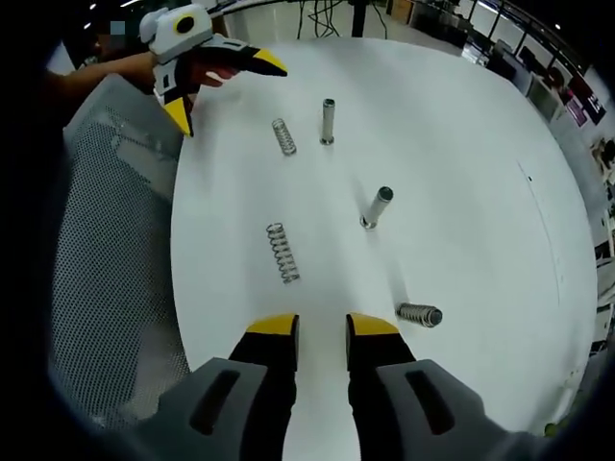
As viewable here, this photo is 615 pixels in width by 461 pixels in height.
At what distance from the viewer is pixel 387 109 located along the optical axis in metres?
0.242

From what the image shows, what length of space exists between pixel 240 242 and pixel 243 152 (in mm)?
110

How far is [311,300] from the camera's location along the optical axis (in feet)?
0.537

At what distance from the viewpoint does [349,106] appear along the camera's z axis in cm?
24.2

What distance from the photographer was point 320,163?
20.9 cm

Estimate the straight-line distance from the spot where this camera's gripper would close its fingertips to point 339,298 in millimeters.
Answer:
42

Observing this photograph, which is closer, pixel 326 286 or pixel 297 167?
pixel 326 286

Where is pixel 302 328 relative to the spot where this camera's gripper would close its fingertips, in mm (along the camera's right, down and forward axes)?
(-15, 23, 30)

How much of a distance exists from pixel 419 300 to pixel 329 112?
0.636 feet

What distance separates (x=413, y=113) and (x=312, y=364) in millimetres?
336

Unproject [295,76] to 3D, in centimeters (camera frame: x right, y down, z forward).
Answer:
(-3.3, -25.6, 27.4)

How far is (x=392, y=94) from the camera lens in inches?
10.11

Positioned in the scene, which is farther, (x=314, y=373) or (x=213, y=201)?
(x=213, y=201)

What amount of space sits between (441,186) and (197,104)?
398 mm

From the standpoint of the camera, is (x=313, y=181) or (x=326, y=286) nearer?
(x=326, y=286)

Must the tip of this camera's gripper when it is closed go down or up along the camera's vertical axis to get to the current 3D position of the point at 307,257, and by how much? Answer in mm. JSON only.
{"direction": "up", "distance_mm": 36}

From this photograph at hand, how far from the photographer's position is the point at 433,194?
19.6cm

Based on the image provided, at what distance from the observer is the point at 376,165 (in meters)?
0.207

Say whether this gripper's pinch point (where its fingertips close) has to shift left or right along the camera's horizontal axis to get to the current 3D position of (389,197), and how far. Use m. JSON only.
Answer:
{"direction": "right", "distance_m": 0.047}

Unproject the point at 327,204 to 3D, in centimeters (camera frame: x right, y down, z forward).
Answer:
(1.2, -2.3, 19.3)

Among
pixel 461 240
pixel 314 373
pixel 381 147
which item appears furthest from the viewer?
pixel 381 147

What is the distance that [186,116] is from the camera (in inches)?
5.45

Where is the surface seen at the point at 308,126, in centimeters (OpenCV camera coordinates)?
(-0.7, -12.5, 22.9)

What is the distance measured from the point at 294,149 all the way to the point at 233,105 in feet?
0.486

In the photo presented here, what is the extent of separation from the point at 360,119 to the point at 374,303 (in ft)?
0.713

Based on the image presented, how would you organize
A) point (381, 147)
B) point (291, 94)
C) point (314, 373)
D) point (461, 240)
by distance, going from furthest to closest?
point (291, 94), point (381, 147), point (461, 240), point (314, 373)

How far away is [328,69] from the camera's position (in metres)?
0.282
